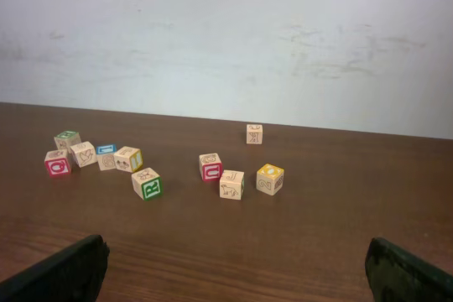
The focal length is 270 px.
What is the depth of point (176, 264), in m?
0.29
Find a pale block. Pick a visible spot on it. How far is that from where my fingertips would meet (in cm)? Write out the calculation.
Where the fingertips would meet: at (234, 250), depth ≈ 9.5 cm
Pale block: at (232, 179), depth ≈ 37.7 cm
Ahead = object depth - fingertip depth = 37.7 - 9.5 = 28.2 cm
Right of the fingertips ≈ -0.3 cm
Down from the fingertips ≈ 0.6 cm
Distance = sqrt(ahead^2 + right^2 + down^2) = sqrt(28.2^2 + (-0.3)^2 + 0.6^2) = 28.2 cm
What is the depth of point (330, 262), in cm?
29.6
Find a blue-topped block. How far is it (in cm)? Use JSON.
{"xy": [106, 149], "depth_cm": 44.6}
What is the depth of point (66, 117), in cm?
64.5
